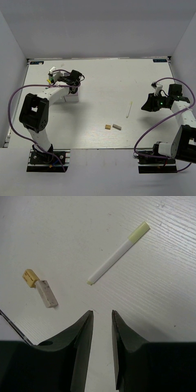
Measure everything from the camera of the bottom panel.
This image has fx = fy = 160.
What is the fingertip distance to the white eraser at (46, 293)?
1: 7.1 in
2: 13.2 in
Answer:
1
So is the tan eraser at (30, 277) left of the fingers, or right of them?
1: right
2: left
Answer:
2
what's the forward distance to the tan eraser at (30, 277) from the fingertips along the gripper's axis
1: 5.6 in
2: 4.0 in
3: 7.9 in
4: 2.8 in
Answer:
1
